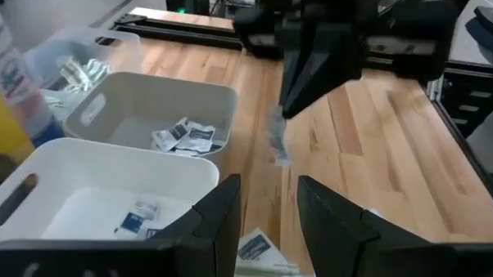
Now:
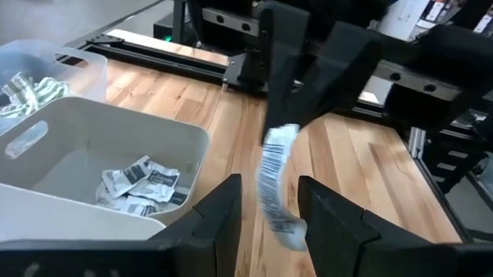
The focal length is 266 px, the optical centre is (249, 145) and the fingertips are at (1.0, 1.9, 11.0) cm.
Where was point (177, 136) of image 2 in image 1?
[209, 97]
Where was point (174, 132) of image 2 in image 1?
[207, 94]
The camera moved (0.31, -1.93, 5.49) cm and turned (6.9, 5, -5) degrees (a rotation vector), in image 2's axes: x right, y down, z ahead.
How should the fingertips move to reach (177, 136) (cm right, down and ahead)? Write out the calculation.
Match in image 1: (209, 97)
Lens distortion: small
Without the rotation = (209, 97) rotated by (-6.9, -5, 5) degrees = (189, 125)
Shift in x = 189 - 177 = 12 px
Pixels from centre = 189 - 249 = -60 px
Depth = (focal length * move right - pixels from centre * move ahead) / shift = (266 * 0.31 - (-60) * 5.49) / 12 = (82.46 - (-329.4)) / 12 = 411.86 / 12 = 34.3 cm
Right of the camera = (x - centre x) * depth / focal length = (177 - 249) * 34.3 / 266 = -9.3 cm
Down from the camera = (y - centre y) * depth / focal length = (136 - 145) * 34.3 / 266 = -1.2 cm
Offset = (right, down, depth) - fingertips = (-9.3, -1.2, 34.3) - (1.0, 1.9, 11.0) = (-10.3, -3.1, 23.3) cm
Would closing now pinch that exact spot? no
